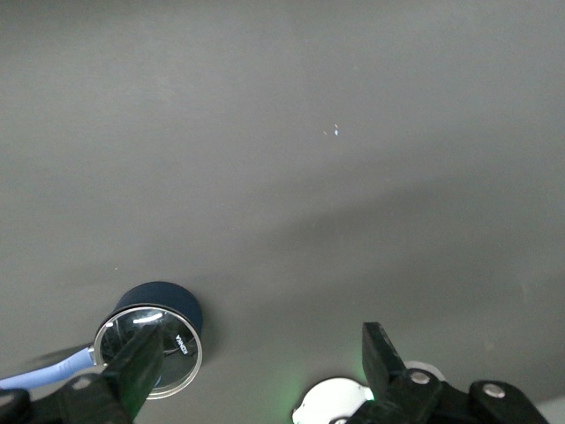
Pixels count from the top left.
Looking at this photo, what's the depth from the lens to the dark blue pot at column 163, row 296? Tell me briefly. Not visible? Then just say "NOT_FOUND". 58.3 cm from the camera.
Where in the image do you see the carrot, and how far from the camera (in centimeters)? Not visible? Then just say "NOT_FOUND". NOT_FOUND
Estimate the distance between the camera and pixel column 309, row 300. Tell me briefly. The depth is 66.1 cm.
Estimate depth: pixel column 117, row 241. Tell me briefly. 58.4 cm.
